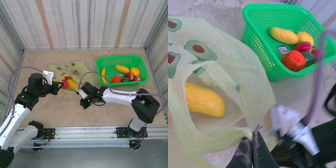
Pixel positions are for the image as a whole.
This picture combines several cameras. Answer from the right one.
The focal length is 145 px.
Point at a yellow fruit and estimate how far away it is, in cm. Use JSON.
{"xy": [204, 100], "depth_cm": 28.0}
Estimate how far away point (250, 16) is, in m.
0.440
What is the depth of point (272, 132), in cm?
20.0
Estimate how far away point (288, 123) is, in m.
0.188
